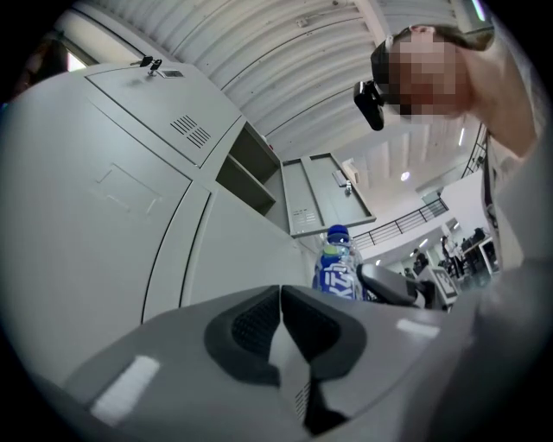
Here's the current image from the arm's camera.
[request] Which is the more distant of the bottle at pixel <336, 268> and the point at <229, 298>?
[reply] the bottle at pixel <336, 268>
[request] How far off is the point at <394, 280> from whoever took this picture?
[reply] ~11.4 centimeters
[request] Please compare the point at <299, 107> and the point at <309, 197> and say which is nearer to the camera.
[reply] the point at <309, 197>
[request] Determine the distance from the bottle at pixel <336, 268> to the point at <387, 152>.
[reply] ~503.3 centimeters
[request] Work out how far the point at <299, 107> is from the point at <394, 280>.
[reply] ~167.9 centimeters
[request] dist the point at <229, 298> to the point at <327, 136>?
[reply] ~188.7 centimeters
